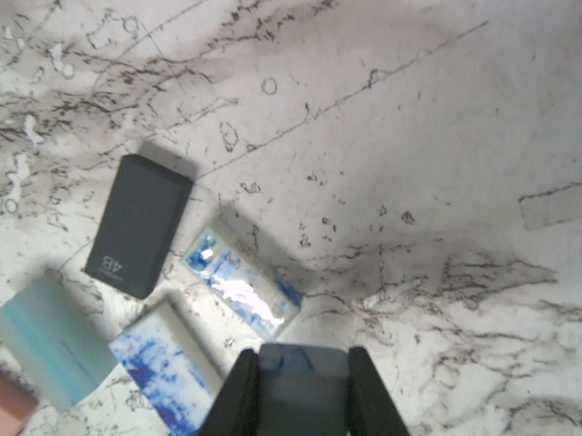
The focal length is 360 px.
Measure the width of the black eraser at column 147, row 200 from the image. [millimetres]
Approx. 25 millimetres.
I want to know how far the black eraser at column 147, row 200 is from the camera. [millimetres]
Approx. 126 millimetres.
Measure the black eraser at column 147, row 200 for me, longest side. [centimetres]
Approx. 4.6 centimetres.
